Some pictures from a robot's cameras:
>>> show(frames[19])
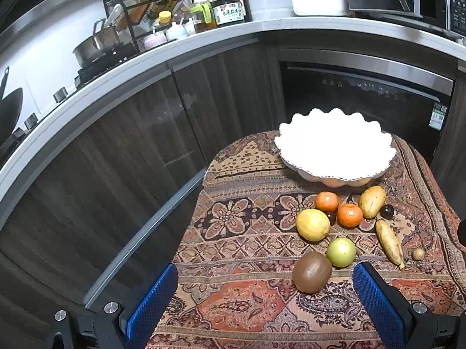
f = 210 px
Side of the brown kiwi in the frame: right.
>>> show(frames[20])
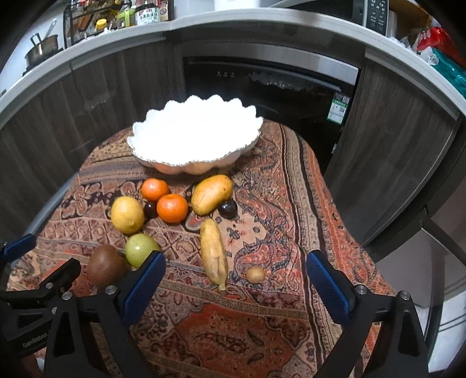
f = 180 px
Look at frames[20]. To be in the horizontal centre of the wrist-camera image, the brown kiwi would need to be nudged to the right.
